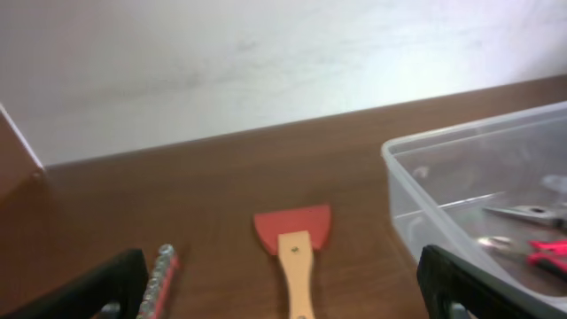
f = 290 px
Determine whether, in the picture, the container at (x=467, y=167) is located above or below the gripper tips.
above
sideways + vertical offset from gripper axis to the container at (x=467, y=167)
203 mm right; 74 mm down
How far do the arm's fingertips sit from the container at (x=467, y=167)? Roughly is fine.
302 mm
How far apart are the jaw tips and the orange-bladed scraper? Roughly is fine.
245 mm
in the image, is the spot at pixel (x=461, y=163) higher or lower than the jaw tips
higher
